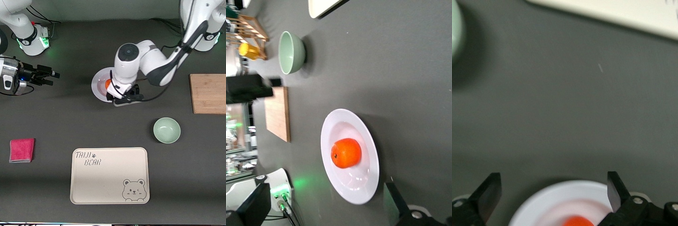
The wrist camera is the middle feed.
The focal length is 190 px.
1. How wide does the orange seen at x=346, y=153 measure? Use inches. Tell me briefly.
About 2.7in across.
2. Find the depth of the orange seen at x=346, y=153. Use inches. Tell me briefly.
Estimated at 16.5in.
